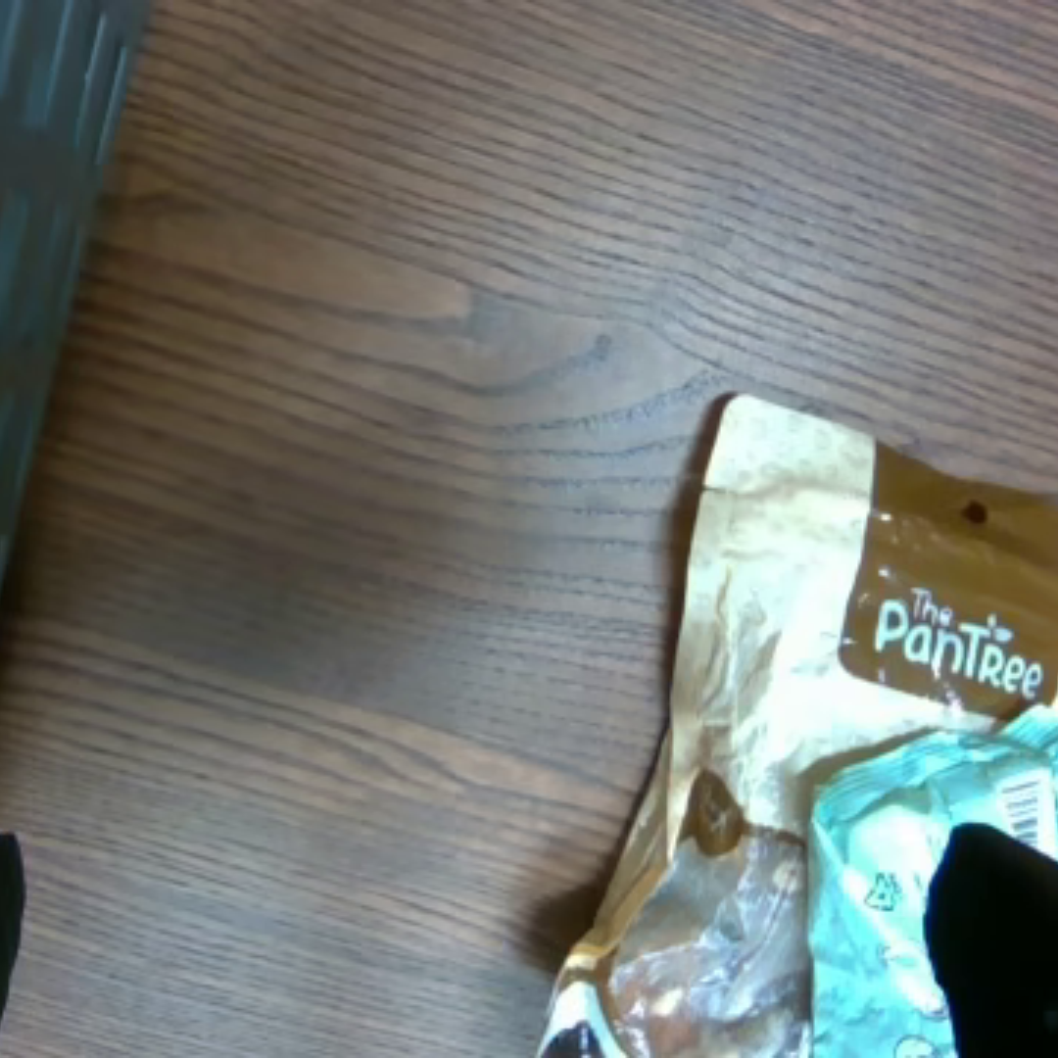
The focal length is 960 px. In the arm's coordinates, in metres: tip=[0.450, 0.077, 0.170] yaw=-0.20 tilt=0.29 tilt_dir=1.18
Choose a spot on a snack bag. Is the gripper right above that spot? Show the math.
Snack bag: pixel (915, 603)
Going straight down, the gripper lands at: (422, 547)
Gap right in the picture ~ 0.128 m
Gap up in the picture ~ -0.010 m
Picture right, in the arm's axes = (cos(yaw), sin(yaw)) = (cos(-0.20), sin(-0.20)) = (0.980, -0.199)
Picture up, in the arm's axes = (-sin(yaw), cos(yaw)) = (0.199, 0.980)
Move = gap right * picture right + gap up * picture up = 0.128 * (0.980, -0.199) + (-0.010) * (0.199, 0.980) = (0.123, -0.035) m
Target = tip + move = (0.450, 0.077) + (0.123, -0.035) = (0.573, 0.042) m
Length of the move = sqrt(0.123**2 + (-0.035)**2) = 0.128 m
Lined up (within 0.02 m)? 0.128 >= 0.02, so no
